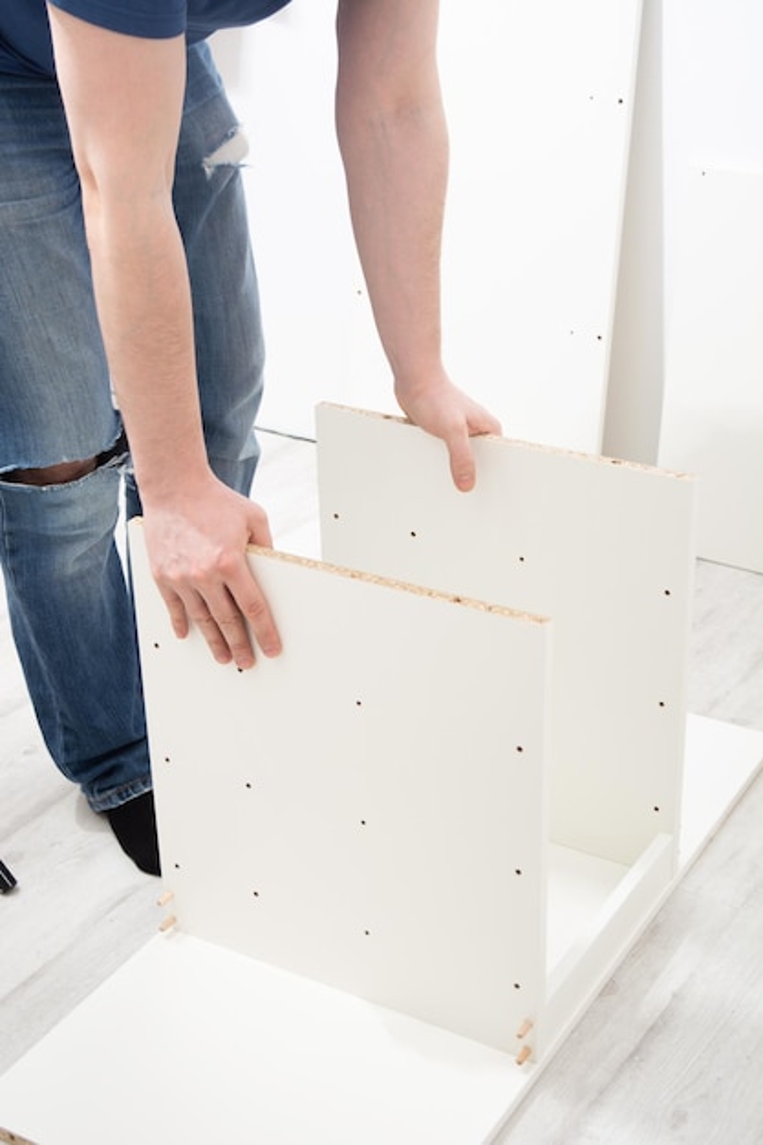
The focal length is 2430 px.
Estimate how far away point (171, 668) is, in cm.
210.8
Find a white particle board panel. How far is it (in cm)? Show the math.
Position in the image: (361, 792)
Edges: (138, 529), (515, 1041)
Size in pixels = √((515 − 138)² + (1041 − 529)²) = 636 px
True size ≈ 54.0 cm
Depth = focal length × true size ÷ size in pixels = 2430 × 54.0 ÷ 636 = 206.3 cm
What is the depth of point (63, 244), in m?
2.199
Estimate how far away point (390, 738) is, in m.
2.013
